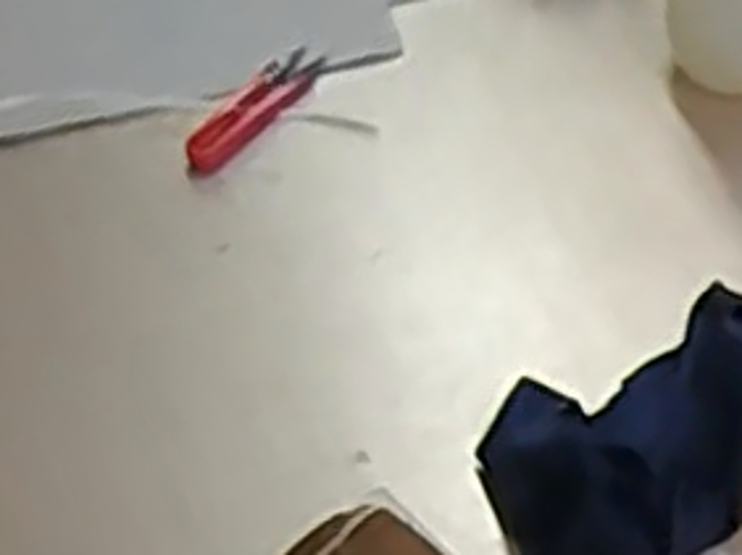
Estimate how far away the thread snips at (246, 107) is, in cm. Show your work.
Edge pixels: (187, 171), (319, 55)
Physical size: about 8.5 cm
Size in the image = sqrt((319 - 187)^2 + (171 - 55)^2) = 176 px
Focal length: about 1580 px
Distance from the camera = focal length * physical size / size in the image = 1580 * 8.5 / 176 = 76.3 cm
